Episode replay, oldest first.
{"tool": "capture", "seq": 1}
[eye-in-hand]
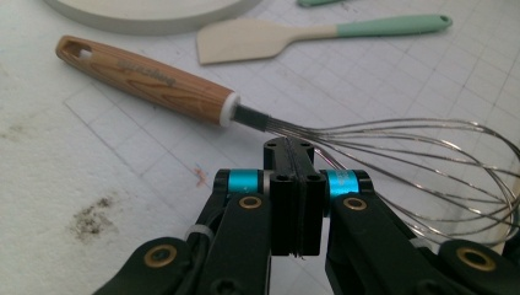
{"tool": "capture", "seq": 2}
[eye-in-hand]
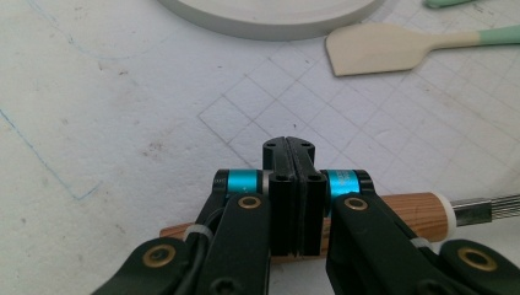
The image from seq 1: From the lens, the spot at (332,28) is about 20.1 cm away.
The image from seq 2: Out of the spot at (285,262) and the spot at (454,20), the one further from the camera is the spot at (454,20).
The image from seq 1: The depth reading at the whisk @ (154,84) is 14.9 cm.
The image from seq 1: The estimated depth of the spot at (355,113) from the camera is 17.4 cm.
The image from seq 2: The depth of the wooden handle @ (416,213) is 10.3 cm.
